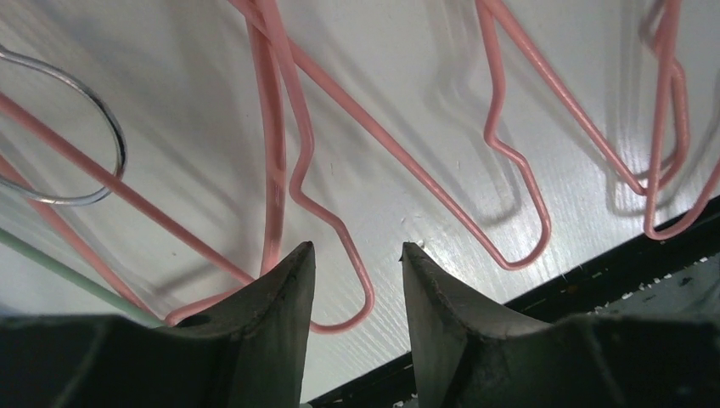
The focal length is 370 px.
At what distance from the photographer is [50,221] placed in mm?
151

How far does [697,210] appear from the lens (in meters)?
0.20

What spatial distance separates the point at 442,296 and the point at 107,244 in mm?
152

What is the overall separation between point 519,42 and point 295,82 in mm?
89

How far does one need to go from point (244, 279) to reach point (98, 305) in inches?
2.84

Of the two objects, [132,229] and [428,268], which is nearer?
[428,268]

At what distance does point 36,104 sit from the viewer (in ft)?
0.43

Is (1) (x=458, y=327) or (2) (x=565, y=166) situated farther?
(2) (x=565, y=166)

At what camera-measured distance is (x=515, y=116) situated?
0.518 ft

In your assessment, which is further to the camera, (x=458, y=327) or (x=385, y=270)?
(x=385, y=270)

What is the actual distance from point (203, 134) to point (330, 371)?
0.16 meters

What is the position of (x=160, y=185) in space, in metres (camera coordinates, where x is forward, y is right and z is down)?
(0.151, -0.084, -0.008)

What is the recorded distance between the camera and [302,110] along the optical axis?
0.473 feet

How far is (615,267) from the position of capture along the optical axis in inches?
8.58

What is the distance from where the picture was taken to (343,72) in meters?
0.14

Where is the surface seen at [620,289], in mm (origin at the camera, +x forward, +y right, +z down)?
(226, 162, 52)

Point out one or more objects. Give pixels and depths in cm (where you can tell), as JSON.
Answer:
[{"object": "pink hanger", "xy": [353, 254]}, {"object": "metal hook", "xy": [120, 146], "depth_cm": 13.8}]

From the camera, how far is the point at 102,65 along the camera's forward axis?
0.13m
